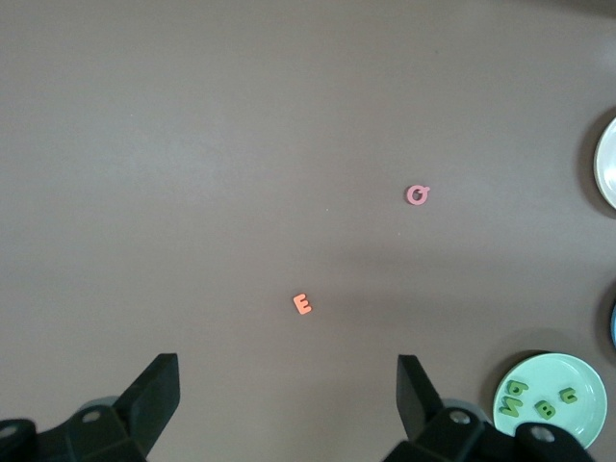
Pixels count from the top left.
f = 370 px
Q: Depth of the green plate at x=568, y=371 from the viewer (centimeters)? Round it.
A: About 65 cm
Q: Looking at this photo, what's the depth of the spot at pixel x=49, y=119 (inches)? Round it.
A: About 23 in
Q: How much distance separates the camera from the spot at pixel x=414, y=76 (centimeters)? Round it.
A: About 60 cm
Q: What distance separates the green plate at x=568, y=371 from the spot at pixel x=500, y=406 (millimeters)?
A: About 135 mm
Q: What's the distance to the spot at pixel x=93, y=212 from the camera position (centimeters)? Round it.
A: About 60 cm
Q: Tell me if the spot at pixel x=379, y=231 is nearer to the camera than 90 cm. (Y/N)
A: Y
